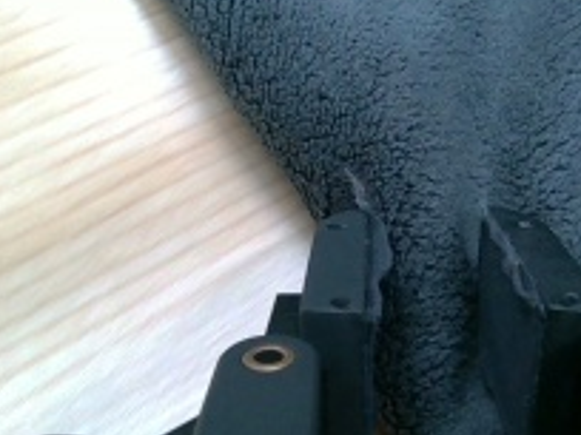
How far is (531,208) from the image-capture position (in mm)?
103

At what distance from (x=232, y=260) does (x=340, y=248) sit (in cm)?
3.6

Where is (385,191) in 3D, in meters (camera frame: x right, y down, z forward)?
(0.016, -0.004, 0.104)

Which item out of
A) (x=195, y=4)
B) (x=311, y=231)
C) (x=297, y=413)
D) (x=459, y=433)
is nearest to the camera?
(x=297, y=413)

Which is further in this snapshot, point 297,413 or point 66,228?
point 66,228

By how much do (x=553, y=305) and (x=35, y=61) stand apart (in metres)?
0.125

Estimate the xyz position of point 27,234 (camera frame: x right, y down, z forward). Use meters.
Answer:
(-0.050, 0.004, 0.125)

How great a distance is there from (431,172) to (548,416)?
0.046m

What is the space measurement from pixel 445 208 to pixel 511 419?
0.036 m

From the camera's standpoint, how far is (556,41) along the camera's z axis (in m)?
0.127

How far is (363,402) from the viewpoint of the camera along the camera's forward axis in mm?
75

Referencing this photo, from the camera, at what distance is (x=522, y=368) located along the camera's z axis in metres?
0.076

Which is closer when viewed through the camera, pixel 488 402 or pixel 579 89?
pixel 488 402

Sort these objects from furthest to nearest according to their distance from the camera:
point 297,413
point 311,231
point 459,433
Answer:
point 311,231, point 459,433, point 297,413

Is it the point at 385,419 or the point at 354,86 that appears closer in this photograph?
the point at 385,419

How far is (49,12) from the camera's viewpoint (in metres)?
0.155

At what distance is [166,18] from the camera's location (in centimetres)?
15.0

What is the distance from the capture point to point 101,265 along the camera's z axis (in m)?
0.120

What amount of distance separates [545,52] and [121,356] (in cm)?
10.3

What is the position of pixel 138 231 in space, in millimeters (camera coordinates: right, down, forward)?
(-29, 3, 124)

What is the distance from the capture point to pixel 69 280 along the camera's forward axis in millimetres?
119

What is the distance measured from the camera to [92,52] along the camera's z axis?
148 millimetres
